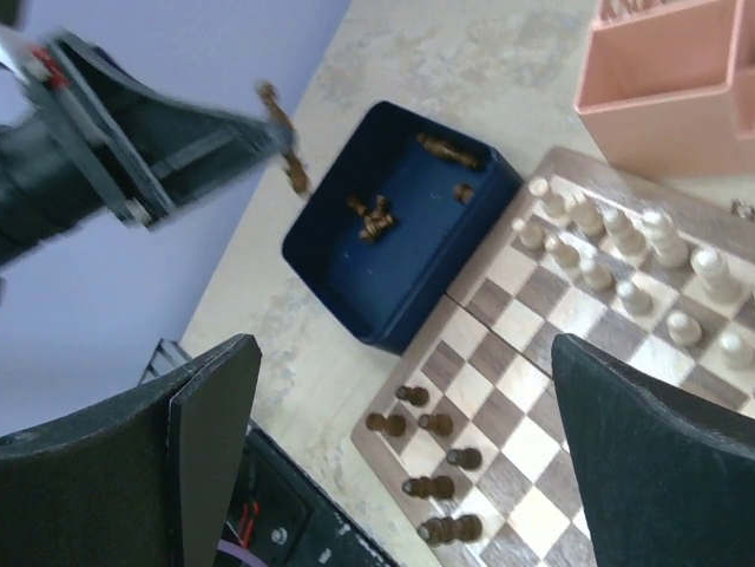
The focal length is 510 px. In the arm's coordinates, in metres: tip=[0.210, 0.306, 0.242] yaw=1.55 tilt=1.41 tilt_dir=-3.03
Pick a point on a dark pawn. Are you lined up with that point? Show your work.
Dark pawn: at (415, 395)
Going straight down, the gripper lands at: (624, 444)
Error right in the picture ~ -0.138 m
Error up in the picture ~ 0.048 m
Picture right, in the arm's axes = (cos(yaw), sin(yaw)) = (cos(1.55), sin(1.55)) = (0.021, 1.000)
Picture up, in the arm's axes = (-sin(yaw), cos(yaw)) = (-1.000, 0.021)
Move = error right * picture right + error up * picture up = -0.138 * (0.021, 1.000) + 0.048 * (-1.000, 0.021) = (-0.051, -0.137) m
New position = tip + move = (0.210, 0.306) + (-0.051, -0.137) = (0.159, 0.169) m
Distance to move = sqrt((-0.051)**2 + (-0.137)**2) = 0.146 m
Lined up (within 0.02 m)? 0.146 >= 0.02, so no
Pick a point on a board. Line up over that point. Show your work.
Board: at (474, 359)
Going straight down, the gripper lands at: (624, 444)
Error right in the picture ~ -0.092 m
Error up in the picture ~ 0.069 m
Picture right, in the arm's axes = (cos(yaw), sin(yaw)) = (cos(1.55), sin(1.55)) = (0.021, 1.000)
Picture up, in the arm's axes = (-sin(yaw), cos(yaw)) = (-1.000, 0.021)
Move = error right * picture right + error up * picture up = -0.092 * (0.021, 1.000) + 0.069 * (-1.000, 0.021) = (-0.071, -0.091) m
New position = tip + move = (0.210, 0.306) + (-0.071, -0.091) = (0.139, 0.215) m
Distance to move = sqrt((-0.071)**2 + (-0.091)**2) = 0.115 m
Already lined up (within 0.02 m)? 0.115 >= 0.02, so no
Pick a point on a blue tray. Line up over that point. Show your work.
Blue tray: at (380, 282)
Going straight down, the gripper lands at: (624, 444)
Error right in the picture ~ -0.201 m
Error up in the picture ~ 0.173 m
Picture right, in the arm's axes = (cos(yaw), sin(yaw)) = (cos(1.55), sin(1.55)) = (0.021, 1.000)
Picture up, in the arm's axes = (-sin(yaw), cos(yaw)) = (-1.000, 0.021)
Move = error right * picture right + error up * picture up = -0.201 * (0.021, 1.000) + 0.173 * (-1.000, 0.021) = (-0.177, -0.197) m
New position = tip + move = (0.210, 0.306) + (-0.177, -0.197) = (0.033, 0.109) m
Distance to move = sqrt((-0.177)**2 + (-0.197)**2) = 0.265 m
Already lined up (within 0.02 m)? 0.265 >= 0.02, so no
